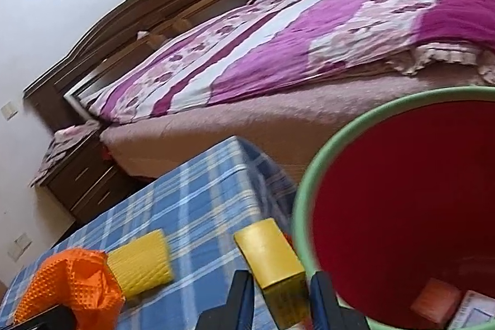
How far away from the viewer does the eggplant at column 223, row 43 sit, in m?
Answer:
I can't answer that: there isn't an eggplant in the photo.
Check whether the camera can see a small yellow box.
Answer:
Yes
